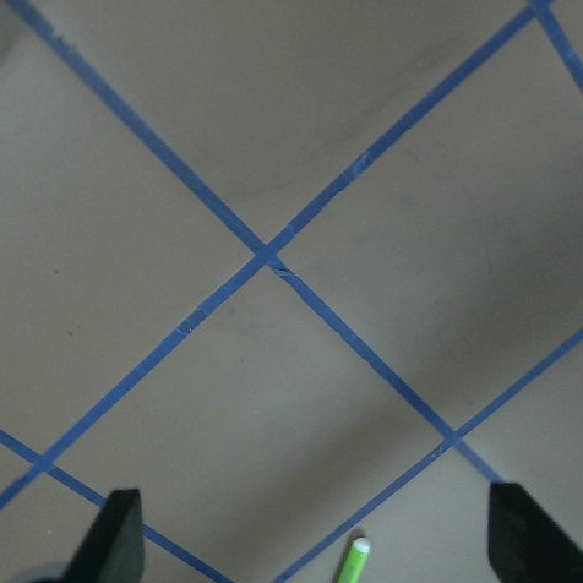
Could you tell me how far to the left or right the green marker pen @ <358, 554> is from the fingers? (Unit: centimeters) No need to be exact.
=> Should be 7 cm right.
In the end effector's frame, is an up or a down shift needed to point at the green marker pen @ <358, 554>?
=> The gripper should go down.
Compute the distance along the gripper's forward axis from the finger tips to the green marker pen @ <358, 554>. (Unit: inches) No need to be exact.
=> About 13 in, forward only.
